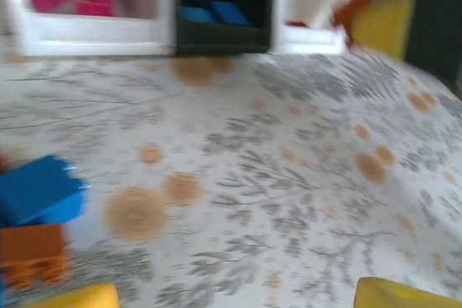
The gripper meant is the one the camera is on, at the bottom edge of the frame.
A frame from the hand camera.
Question: How far would my fingertips travel in a straight line to get to the blue brick at x=37, y=192?
1) 141 millimeters
2) 24 millimeters
3) 43 millimeters
4) 78 millimeters
Answer: 1

